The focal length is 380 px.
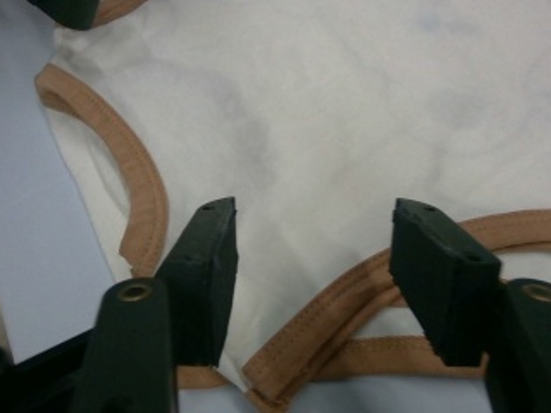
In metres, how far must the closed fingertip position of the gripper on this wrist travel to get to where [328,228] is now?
0.027

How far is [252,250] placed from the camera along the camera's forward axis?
13.7 cm

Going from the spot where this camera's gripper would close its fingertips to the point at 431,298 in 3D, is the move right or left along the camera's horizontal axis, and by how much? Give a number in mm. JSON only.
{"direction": "right", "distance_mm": 21}

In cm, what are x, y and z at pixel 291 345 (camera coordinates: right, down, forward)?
(0.5, 4.4, 11.8)

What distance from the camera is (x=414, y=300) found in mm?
84

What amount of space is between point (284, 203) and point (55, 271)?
90 millimetres

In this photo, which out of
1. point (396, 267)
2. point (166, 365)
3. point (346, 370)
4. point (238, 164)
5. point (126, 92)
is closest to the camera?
point (166, 365)

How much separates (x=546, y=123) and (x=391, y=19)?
3.45 inches

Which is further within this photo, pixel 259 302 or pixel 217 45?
pixel 217 45

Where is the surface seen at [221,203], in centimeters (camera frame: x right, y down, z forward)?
(-1.4, -0.1, 9.5)

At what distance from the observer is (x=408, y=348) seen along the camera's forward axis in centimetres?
11.5

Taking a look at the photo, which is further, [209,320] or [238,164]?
[238,164]

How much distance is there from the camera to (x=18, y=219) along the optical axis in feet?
0.509

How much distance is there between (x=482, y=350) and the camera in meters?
0.070

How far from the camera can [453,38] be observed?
0.575ft

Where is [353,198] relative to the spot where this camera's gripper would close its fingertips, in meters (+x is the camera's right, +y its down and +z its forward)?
(0.019, -0.009, 0.030)

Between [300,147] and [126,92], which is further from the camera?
[126,92]

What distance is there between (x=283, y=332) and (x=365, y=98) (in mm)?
105

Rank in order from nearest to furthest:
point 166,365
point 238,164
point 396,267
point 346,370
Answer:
point 166,365, point 396,267, point 346,370, point 238,164

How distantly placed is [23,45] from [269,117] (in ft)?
0.493

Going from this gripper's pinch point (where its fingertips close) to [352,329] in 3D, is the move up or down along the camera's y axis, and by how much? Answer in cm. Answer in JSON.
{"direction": "down", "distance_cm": 3.3}

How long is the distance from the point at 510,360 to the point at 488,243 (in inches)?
2.95

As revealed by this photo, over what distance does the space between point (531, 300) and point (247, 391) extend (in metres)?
0.084

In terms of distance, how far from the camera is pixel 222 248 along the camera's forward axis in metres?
0.078

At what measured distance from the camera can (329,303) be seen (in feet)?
0.396

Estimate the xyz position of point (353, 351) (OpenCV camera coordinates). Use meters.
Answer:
(0.025, 0.046, 0.117)

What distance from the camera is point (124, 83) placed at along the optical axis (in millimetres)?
185
